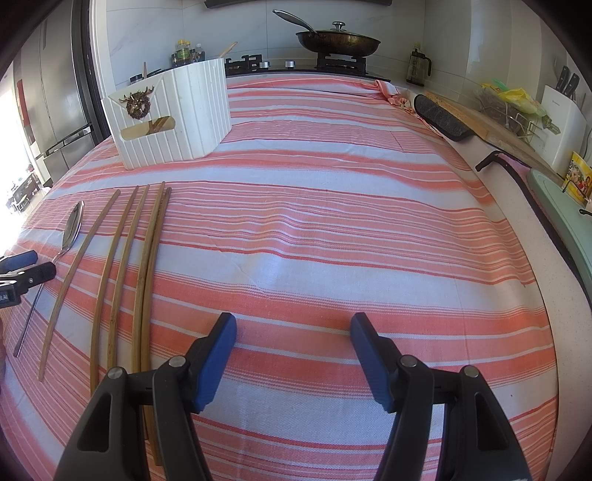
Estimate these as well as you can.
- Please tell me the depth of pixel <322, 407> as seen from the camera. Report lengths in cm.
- 9.2 centimetres
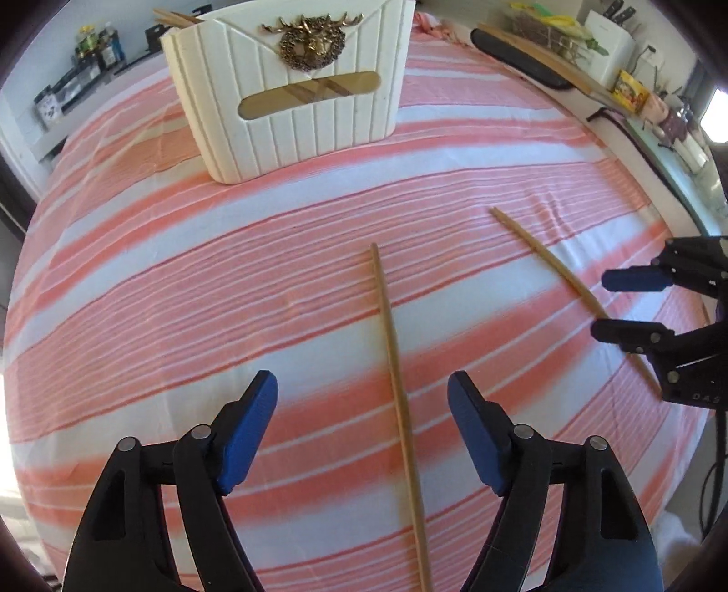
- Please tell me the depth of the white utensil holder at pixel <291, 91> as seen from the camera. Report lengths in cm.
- 13.4 centimetres
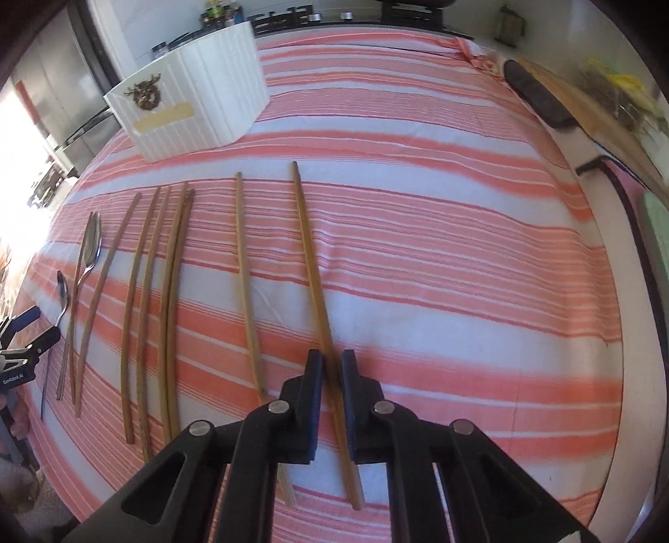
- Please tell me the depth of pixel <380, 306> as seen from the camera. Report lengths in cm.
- 13.4 centimetres
